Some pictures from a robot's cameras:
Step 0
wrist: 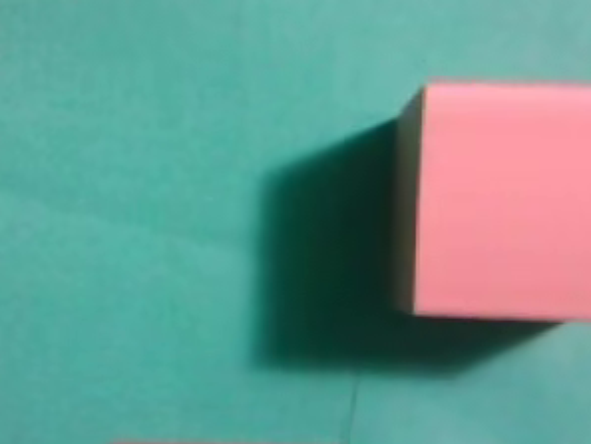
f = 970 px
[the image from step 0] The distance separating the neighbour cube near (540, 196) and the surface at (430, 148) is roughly 0.015 metres.
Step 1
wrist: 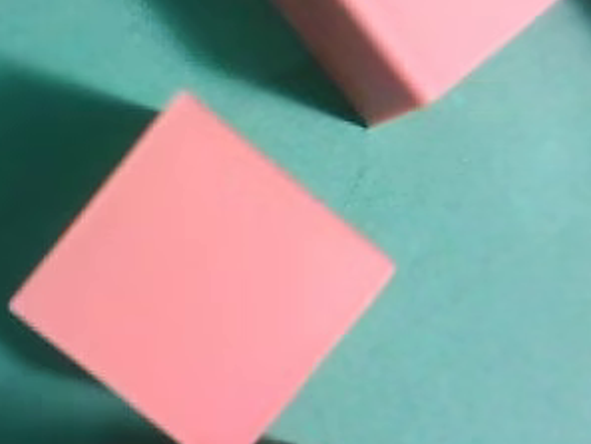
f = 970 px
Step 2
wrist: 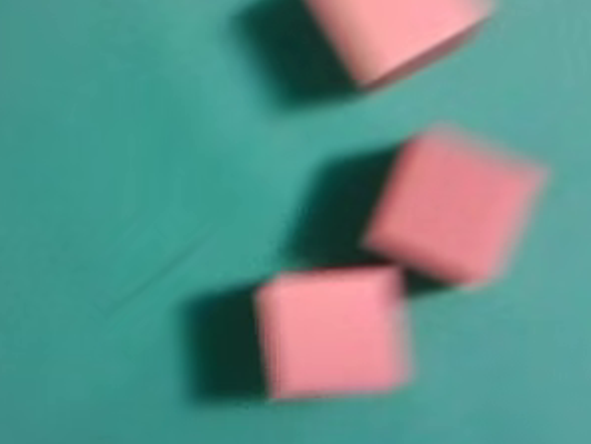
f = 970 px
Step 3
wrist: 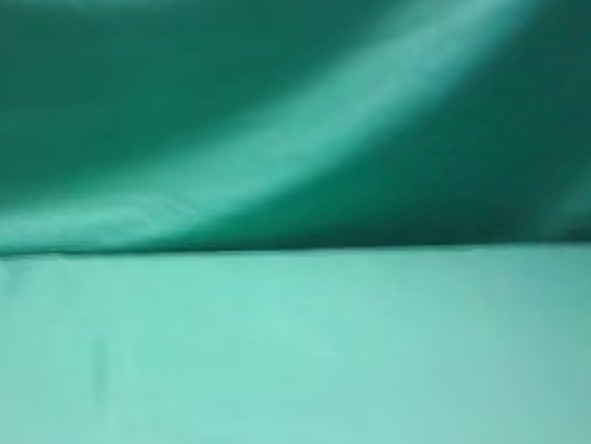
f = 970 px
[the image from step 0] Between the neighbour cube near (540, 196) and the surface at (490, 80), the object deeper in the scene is the surface at (490, 80).
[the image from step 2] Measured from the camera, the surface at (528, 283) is 0.263 metres away.
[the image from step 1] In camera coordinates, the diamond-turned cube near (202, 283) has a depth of 0.103 metres.
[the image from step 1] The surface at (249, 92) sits 0.134 metres from the camera.
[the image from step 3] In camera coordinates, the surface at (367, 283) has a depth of 0.690 metres.
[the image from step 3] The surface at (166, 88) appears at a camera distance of 0.768 metres.
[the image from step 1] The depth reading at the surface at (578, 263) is 0.141 metres.
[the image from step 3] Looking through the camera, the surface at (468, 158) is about 0.782 metres away.
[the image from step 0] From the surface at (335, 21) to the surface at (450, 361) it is 0.058 metres.
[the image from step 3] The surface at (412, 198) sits 0.794 metres from the camera.
